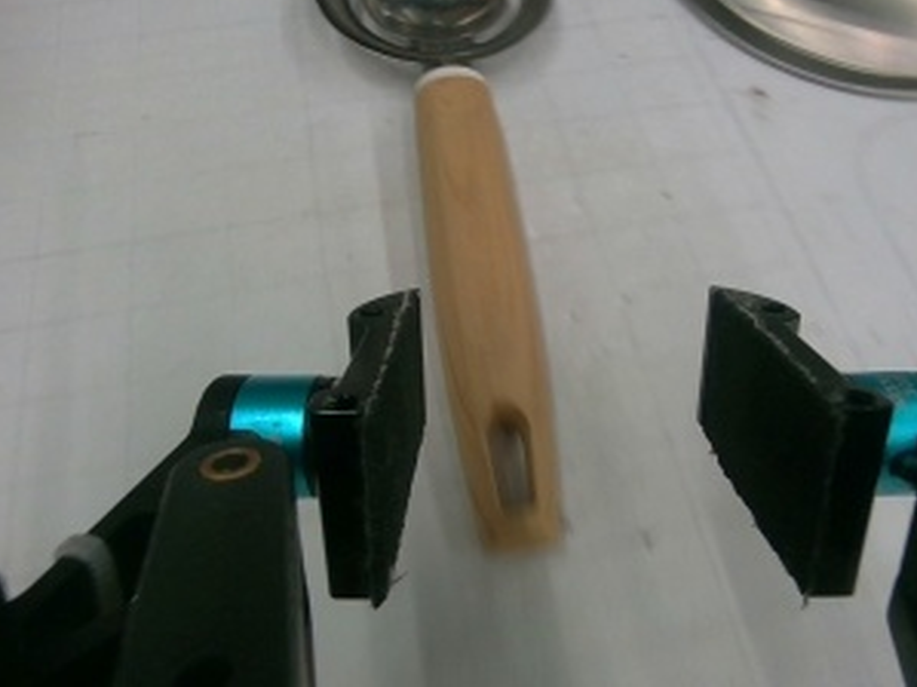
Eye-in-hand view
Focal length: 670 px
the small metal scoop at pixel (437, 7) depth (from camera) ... 21.2 centimeters
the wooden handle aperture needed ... 2.3 centimeters
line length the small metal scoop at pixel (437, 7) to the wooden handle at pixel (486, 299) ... 11.6 centimeters
